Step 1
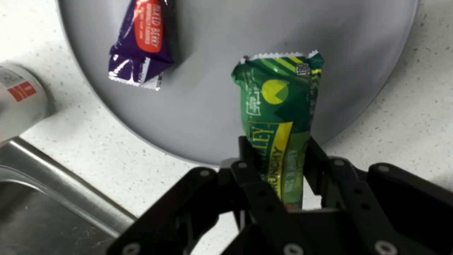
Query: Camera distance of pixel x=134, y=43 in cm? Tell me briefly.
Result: Measured from the camera, pixel x=134, y=43 is 18.4 centimeters away.
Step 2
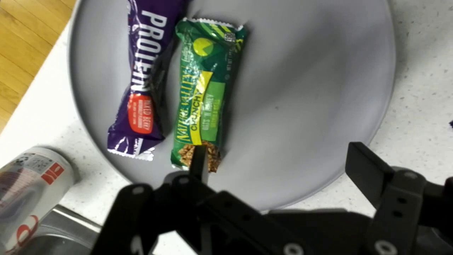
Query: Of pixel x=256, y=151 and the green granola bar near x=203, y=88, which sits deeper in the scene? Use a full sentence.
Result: Comparing pixel x=256, y=151 with the green granola bar near x=203, y=88, the object at greater depth is pixel x=256, y=151.
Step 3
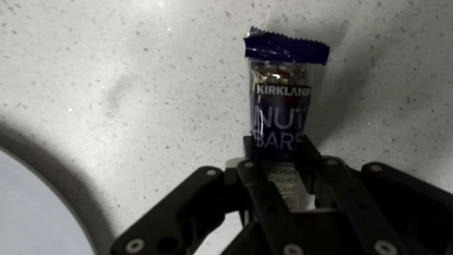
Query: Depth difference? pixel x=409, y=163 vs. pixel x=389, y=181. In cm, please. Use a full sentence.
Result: Along the optical axis, pixel x=409, y=163 lies beyond pixel x=389, y=181 by 7.7 centimeters.
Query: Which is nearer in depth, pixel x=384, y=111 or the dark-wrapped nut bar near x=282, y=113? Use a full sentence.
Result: Pixel x=384, y=111 and the dark-wrapped nut bar near x=282, y=113 differ in depth, and the closer of them is the dark-wrapped nut bar near x=282, y=113.
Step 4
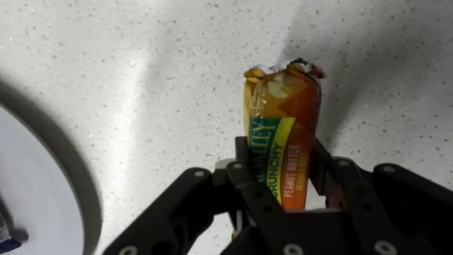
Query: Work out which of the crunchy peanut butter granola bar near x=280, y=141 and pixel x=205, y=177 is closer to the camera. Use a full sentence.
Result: Out of the crunchy peanut butter granola bar near x=280, y=141 and pixel x=205, y=177, closest to the camera is pixel x=205, y=177.
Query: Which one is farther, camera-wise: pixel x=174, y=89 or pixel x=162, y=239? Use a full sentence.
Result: Ranking pixel x=174, y=89 and pixel x=162, y=239 by depth, the farther comes out as pixel x=174, y=89.
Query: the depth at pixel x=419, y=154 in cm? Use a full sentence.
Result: In this image, the depth of pixel x=419, y=154 is roughly 20.8 centimeters.
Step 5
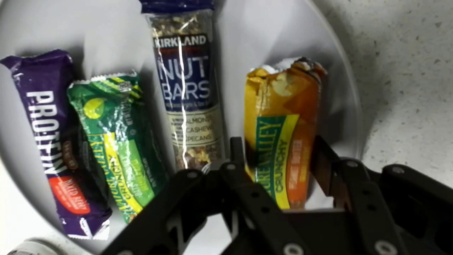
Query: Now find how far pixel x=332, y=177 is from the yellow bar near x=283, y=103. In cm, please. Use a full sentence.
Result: The segment joining the yellow bar near x=283, y=103 and pixel x=332, y=177 has a length of 4.4 centimeters.
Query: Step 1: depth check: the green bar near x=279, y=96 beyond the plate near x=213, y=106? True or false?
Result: false
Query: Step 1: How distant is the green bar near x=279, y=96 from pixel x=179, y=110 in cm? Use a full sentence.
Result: The distance separating pixel x=179, y=110 and the green bar near x=279, y=96 is roughly 12.5 centimeters.
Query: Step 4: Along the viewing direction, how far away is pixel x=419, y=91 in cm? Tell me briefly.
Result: Measured from the camera, pixel x=419, y=91 is 19.1 centimeters away.
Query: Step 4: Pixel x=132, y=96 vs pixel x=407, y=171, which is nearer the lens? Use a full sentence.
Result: Between pixel x=132, y=96 and pixel x=407, y=171, the one that comes first in depth is pixel x=407, y=171.
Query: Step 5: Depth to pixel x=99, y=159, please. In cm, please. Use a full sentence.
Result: From where the picture was taken, pixel x=99, y=159 is about 17.5 centimeters away.
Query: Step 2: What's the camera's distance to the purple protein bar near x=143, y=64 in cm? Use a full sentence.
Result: Looking through the camera, the purple protein bar near x=143, y=64 is about 18.6 centimeters away.
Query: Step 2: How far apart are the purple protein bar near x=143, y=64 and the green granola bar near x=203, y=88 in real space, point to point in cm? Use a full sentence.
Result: In the real scene, the purple protein bar near x=143, y=64 and the green granola bar near x=203, y=88 are separated by 4.6 centimeters, point to point.
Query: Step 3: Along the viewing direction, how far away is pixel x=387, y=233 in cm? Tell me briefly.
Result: The depth of pixel x=387, y=233 is 7.4 centimeters.
